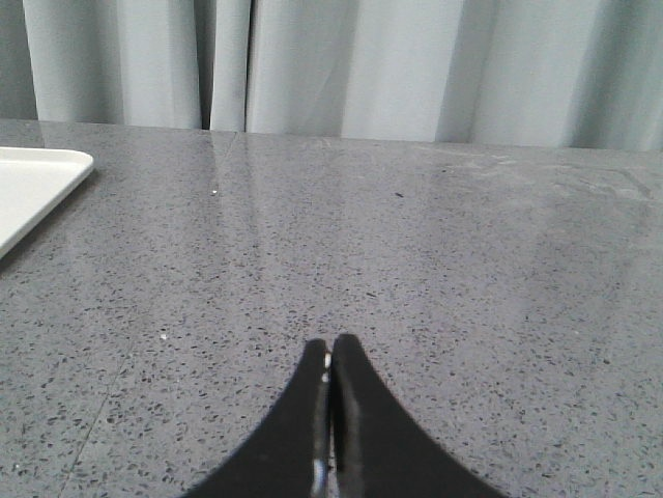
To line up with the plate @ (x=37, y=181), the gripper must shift left.
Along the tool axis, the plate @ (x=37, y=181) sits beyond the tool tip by 309 millimetres.
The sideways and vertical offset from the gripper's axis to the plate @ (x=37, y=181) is 242 millimetres left and 33 millimetres down.
